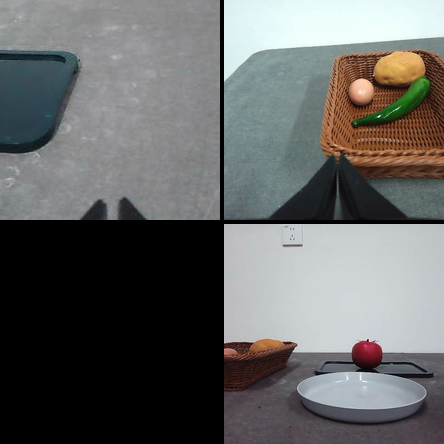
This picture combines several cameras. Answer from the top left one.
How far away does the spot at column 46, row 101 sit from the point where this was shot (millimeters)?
377 mm
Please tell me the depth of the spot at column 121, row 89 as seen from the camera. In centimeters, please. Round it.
40 cm
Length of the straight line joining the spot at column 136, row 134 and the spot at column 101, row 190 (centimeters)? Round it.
7 cm
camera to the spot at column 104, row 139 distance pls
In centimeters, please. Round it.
34 cm
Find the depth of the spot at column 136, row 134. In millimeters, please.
342 mm
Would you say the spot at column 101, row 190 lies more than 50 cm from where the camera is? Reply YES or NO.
NO
